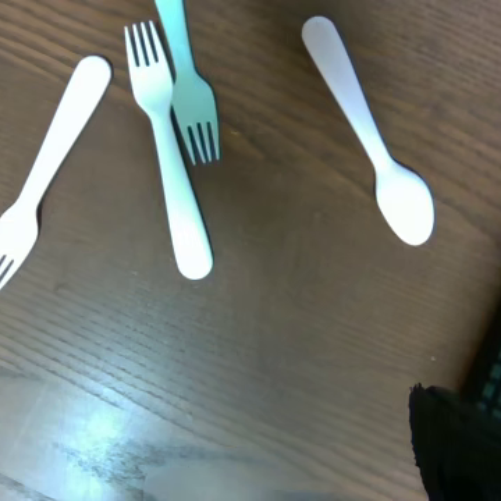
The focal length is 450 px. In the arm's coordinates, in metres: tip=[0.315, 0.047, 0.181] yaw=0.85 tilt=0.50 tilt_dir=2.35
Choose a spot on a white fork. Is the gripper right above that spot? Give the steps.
White fork: at (14, 235)
Spot straight below the gripper: (181, 316)
Error right in the picture: about -0.105 m
Error up in the picture: about 0.050 m
Picture right, in the arm's axes = (cos(yaw), sin(yaw)) = (cos(0.85), sin(0.85)) = (0.660, 0.751)
Picture up, in the arm's axes = (-sin(yaw), cos(yaw)) = (-0.751, 0.660)
Move = error right * picture right + error up * picture up = -0.105 * (0.660, 0.751) + 0.050 * (-0.751, 0.660) = (-0.107, -0.046) m
Target = tip + move = (0.315, 0.047) + (-0.107, -0.046) = (0.208, 0.001) m
Length of the move = sqrt((-0.107)^2 + (-0.046)^2) = 0.116 m
Lined up (within 0.02 m)? 0.116 >= 0.02, so no
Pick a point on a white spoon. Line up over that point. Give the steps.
White spoon: at (404, 196)
Spot straight below the gripper: (181, 316)
Error right in the picture: about 0.140 m
Error up in the picture: about 0.078 m
Picture right, in the arm's axes = (cos(yaw), sin(yaw)) = (cos(0.85), sin(0.85)) = (0.660, 0.751)
Picture up, in the arm's axes = (-sin(yaw), cos(yaw)) = (-0.751, 0.660)
Move = error right * picture right + error up * picture up = 0.140 * (0.660, 0.751) + 0.078 * (-0.751, 0.660) = (0.034, 0.157) m
Target = tip + move = (0.315, 0.047) + (0.034, 0.157) = (0.349, 0.204) m
Length of the move = sqrt(0.034^2 + 0.157^2) = 0.161 m
Lined up to begin with (within 0.02 m)? 0.161 >= 0.02, so no
